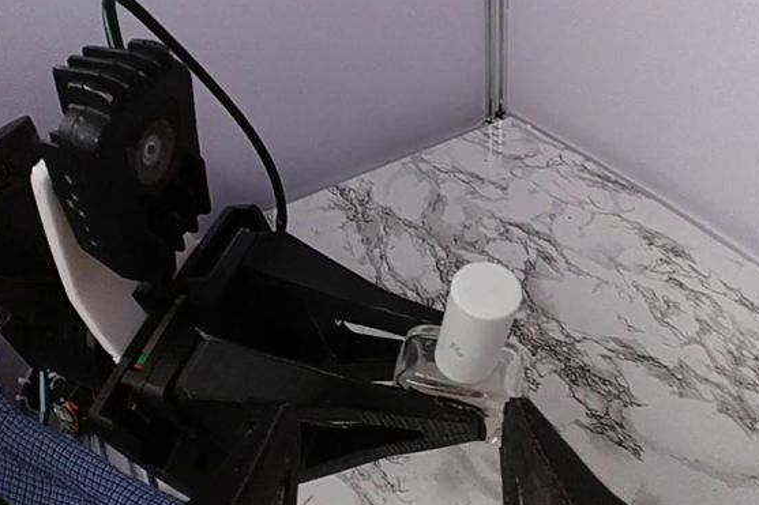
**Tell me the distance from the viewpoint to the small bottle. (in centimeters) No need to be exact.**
10

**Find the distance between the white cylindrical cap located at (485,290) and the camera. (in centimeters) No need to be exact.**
9

